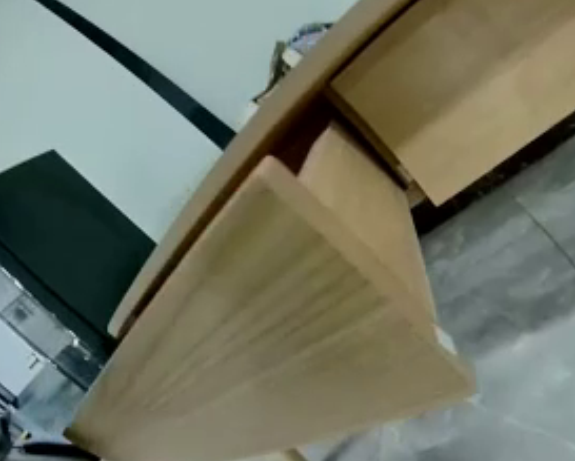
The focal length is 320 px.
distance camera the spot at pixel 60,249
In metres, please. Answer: Roughly 0.726 metres
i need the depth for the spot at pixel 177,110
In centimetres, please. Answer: Roughly 115.9 centimetres
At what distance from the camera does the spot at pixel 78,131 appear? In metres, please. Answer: Roughly 1.277 metres
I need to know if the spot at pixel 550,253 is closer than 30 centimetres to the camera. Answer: Nope
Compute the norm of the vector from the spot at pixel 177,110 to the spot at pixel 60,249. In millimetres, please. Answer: Roughly 671 millimetres
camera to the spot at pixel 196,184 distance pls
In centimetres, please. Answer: Roughly 126.2 centimetres
